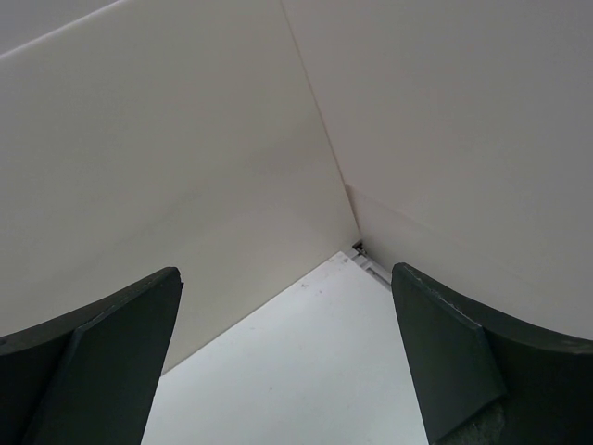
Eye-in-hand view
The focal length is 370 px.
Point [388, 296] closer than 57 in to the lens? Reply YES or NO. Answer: YES
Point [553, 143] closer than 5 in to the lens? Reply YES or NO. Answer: NO
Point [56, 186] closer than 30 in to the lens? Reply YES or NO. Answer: YES
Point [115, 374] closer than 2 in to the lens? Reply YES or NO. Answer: NO
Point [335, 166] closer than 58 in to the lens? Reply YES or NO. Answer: YES
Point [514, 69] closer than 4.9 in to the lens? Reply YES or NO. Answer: NO
